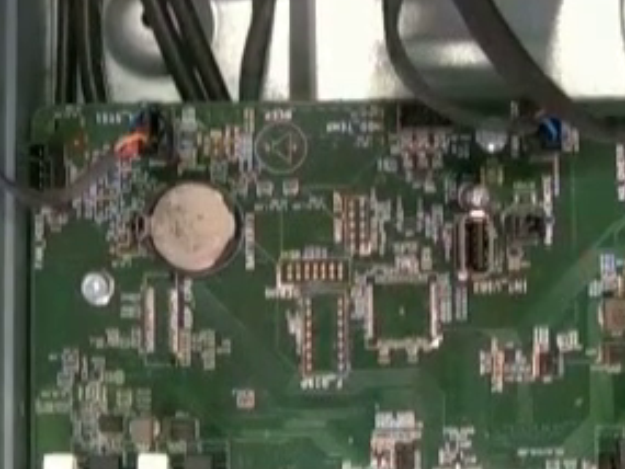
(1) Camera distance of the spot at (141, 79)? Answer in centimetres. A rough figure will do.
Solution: 23 cm
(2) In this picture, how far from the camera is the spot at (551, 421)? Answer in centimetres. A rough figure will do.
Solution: 20 cm
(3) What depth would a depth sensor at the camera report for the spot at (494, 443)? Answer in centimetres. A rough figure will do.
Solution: 20 cm
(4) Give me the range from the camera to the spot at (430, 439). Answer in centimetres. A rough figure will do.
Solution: 20 cm
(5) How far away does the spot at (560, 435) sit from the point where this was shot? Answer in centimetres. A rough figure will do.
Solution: 20 cm
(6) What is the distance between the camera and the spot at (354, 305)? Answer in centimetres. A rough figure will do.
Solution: 21 cm
